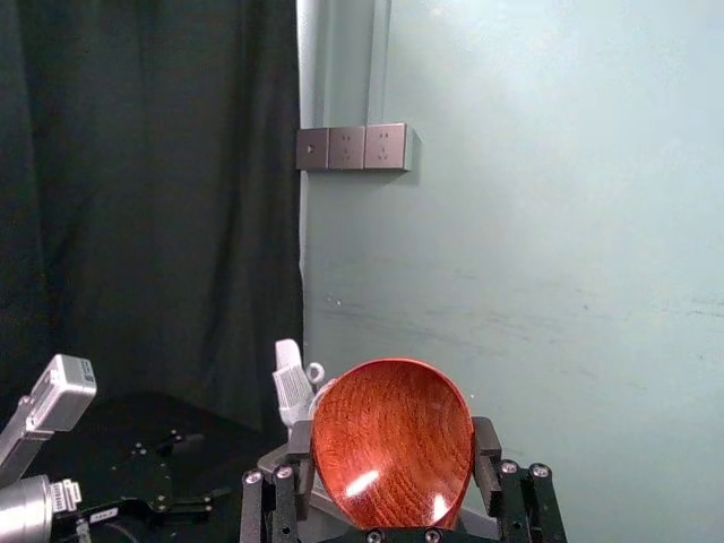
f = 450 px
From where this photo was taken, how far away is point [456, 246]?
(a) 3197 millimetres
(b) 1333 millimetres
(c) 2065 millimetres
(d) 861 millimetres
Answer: d
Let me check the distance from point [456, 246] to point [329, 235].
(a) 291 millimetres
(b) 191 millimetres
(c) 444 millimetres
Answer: a
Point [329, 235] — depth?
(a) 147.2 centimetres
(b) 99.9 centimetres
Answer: b
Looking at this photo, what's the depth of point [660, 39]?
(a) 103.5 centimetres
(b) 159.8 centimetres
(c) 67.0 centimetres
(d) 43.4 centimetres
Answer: c
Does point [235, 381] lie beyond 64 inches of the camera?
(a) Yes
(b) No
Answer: b
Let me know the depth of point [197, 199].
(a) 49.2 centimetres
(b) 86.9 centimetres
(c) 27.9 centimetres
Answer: b
